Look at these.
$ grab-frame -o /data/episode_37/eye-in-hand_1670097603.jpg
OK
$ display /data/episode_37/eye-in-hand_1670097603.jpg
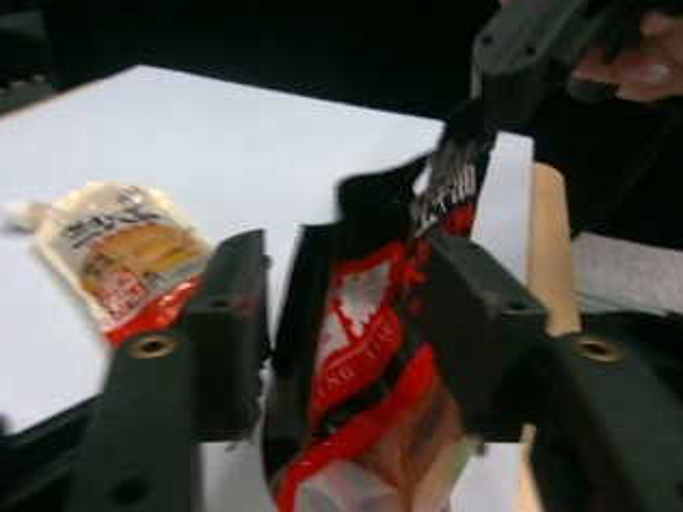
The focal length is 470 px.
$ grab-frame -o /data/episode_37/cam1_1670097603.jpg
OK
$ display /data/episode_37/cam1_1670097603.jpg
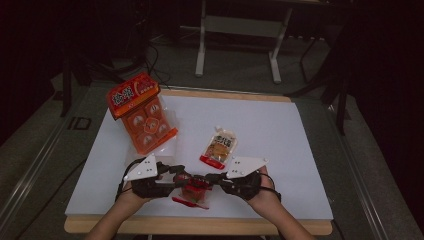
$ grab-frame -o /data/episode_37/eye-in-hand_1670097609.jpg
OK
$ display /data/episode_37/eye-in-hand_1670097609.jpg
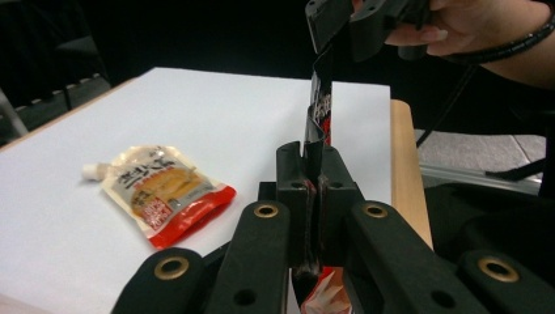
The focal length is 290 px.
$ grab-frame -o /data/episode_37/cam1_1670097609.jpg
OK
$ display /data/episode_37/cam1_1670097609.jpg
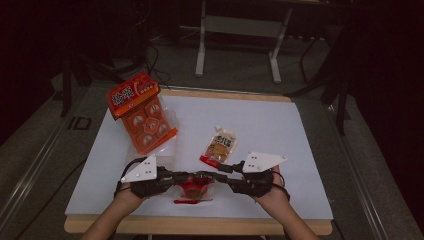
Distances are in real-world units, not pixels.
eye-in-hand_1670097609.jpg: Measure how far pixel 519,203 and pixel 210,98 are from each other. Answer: 450 millimeters
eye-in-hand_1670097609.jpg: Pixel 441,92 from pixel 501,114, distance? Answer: 303 millimeters
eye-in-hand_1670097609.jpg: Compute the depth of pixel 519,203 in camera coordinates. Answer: 290 millimeters
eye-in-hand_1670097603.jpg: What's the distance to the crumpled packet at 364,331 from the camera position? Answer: 116 millimeters
